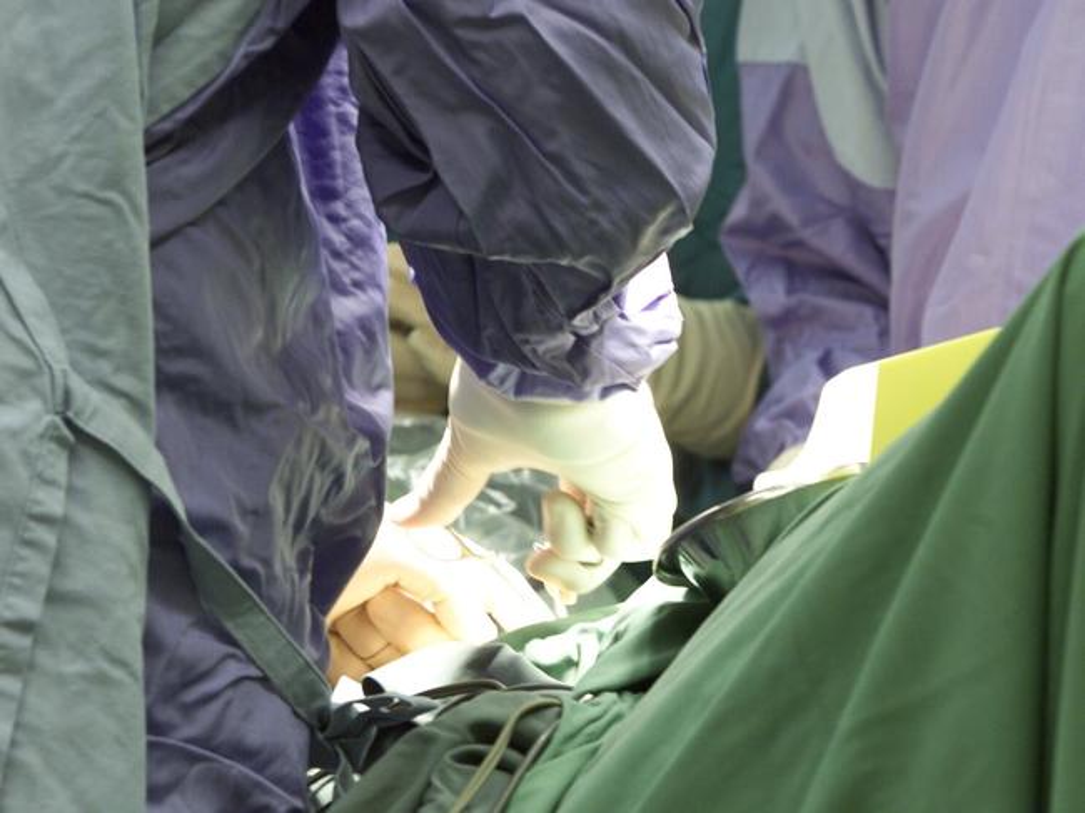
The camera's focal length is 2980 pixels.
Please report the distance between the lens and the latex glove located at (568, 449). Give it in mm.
~1277 millimeters
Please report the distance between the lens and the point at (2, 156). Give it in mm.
~995 millimeters
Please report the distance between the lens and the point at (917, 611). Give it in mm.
~851 millimeters
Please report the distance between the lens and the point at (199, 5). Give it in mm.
~1026 millimeters
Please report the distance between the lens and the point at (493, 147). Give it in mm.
~1020 millimeters
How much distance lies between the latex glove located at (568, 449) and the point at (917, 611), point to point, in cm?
~43.8 centimeters
